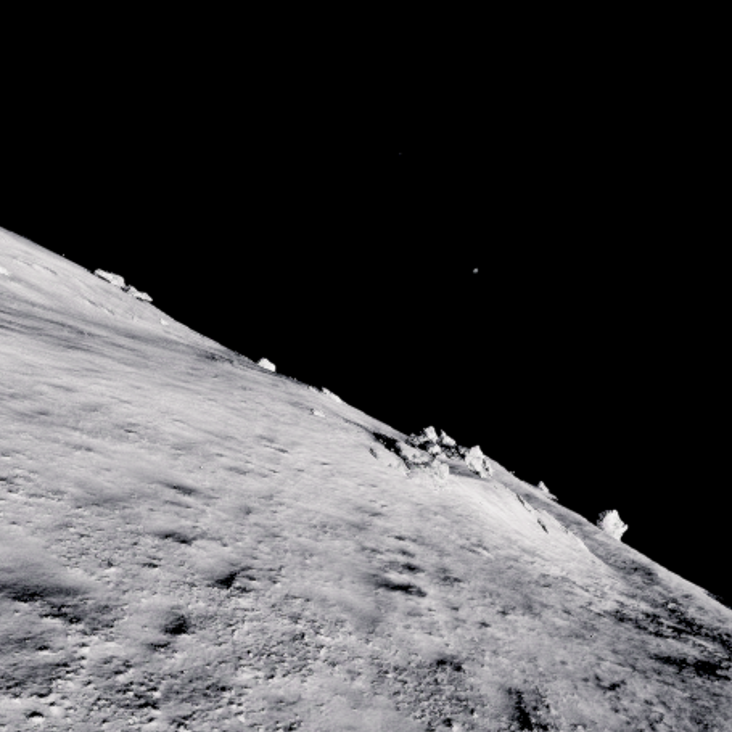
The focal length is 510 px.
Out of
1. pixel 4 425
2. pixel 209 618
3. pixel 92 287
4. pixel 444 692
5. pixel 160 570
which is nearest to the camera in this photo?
pixel 209 618

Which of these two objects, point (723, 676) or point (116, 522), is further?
point (723, 676)

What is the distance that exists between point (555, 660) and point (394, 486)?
7.37m

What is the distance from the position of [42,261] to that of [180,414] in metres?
15.9

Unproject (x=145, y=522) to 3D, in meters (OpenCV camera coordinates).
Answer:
(-3.06, 2.17, 6.90)

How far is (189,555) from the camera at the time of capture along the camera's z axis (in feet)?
21.5

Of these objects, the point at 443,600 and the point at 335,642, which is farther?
the point at 443,600

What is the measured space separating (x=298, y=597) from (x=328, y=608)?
0.46 meters

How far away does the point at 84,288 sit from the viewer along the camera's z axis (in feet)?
77.8

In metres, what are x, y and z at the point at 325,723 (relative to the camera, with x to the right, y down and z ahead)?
(-0.39, 3.31, 4.72)

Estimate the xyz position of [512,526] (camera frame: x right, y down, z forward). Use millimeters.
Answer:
(5525, 6197, 20141)

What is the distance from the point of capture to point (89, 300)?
75.4 feet

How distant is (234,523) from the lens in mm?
8298

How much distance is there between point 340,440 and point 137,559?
1206 cm

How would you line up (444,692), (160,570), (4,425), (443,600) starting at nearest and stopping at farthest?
(160,570) < (444,692) < (4,425) < (443,600)

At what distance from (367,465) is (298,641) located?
35.3 ft

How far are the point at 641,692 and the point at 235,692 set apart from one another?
8.48 meters

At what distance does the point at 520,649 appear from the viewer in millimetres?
8950

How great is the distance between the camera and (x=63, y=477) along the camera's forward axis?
23.0ft

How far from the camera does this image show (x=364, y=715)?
5.12 m

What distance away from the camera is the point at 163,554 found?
6282 millimetres

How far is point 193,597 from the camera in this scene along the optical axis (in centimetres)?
567

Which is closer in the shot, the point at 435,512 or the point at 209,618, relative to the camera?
the point at 209,618
